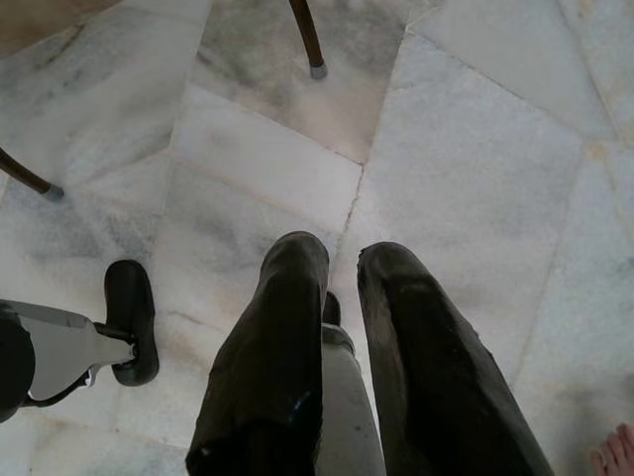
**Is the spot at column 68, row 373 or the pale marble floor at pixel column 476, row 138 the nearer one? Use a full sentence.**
Weighing the spot at column 68, row 373 against the pale marble floor at pixel column 476, row 138 for camera distance, the nearer is the spot at column 68, row 373.

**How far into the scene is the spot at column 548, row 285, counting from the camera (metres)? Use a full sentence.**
From where the picture was taken, the spot at column 548, row 285 is about 0.646 m away.

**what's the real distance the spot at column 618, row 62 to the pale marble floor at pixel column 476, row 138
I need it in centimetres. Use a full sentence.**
A straight line from the spot at column 618, row 62 to the pale marble floor at pixel column 476, row 138 would be 26.5 cm long.

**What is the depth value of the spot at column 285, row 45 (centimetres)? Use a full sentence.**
Along the camera's viewing axis, the spot at column 285, row 45 is 66.1 cm out.

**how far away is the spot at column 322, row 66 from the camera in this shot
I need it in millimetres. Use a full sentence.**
The estimated depth of the spot at column 322, row 66 from the camera is 636 mm.

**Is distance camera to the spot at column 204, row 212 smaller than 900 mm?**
yes

